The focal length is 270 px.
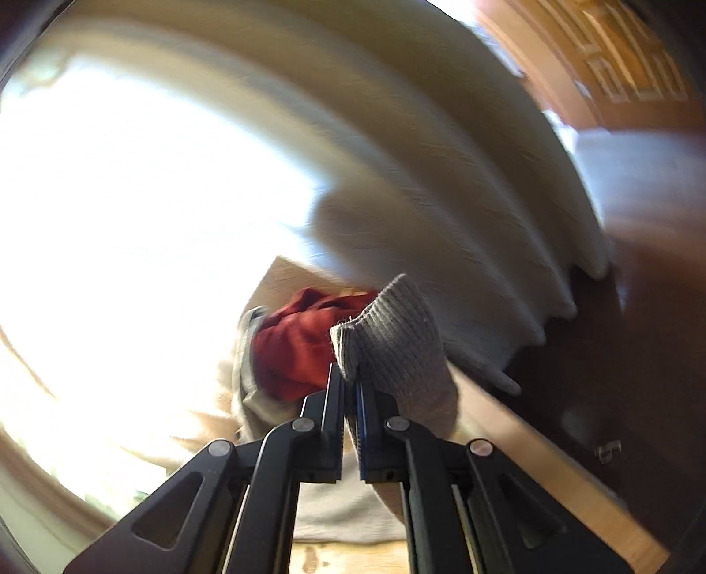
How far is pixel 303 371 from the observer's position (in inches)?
12.98

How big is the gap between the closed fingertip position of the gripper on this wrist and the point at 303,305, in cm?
25.7

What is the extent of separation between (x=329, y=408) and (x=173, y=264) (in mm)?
560

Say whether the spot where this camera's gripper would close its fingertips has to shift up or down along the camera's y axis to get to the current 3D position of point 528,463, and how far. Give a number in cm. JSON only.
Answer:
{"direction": "down", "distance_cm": 7.5}

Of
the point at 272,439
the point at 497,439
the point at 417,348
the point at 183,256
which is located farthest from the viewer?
the point at 183,256

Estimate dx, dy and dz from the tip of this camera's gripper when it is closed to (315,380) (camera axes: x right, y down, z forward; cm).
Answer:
(-4.3, 6.6, 20.5)

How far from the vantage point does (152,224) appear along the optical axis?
1.502 feet

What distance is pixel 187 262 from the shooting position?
500 mm

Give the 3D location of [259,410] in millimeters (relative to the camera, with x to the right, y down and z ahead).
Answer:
(-124, 153, 340)

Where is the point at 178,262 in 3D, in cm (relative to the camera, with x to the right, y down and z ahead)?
(-36.5, -8.0, 49.5)

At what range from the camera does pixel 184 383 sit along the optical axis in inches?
20.54

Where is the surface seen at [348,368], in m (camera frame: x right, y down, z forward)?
(0.000, 0.028, 0.110)

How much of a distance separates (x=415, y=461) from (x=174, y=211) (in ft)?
1.924

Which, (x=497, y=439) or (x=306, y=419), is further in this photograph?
(x=497, y=439)

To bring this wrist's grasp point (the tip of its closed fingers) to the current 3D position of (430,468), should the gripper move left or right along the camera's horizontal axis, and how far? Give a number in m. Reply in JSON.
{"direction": "right", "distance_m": 0.020}

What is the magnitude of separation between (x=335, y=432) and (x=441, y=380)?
66mm

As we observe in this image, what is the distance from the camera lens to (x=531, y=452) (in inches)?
5.22

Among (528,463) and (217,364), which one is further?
(217,364)

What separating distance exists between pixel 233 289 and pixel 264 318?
0.745ft

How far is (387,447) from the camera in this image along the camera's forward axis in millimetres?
72

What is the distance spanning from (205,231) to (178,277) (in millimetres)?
122

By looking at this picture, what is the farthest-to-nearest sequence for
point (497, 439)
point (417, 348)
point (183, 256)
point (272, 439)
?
point (183, 256)
point (497, 439)
point (417, 348)
point (272, 439)

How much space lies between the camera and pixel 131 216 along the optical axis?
0.444 m

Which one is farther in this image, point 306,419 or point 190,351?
point 190,351

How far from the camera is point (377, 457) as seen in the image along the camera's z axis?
6.8 cm

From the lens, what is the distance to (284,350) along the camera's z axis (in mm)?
334

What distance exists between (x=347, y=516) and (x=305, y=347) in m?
0.211
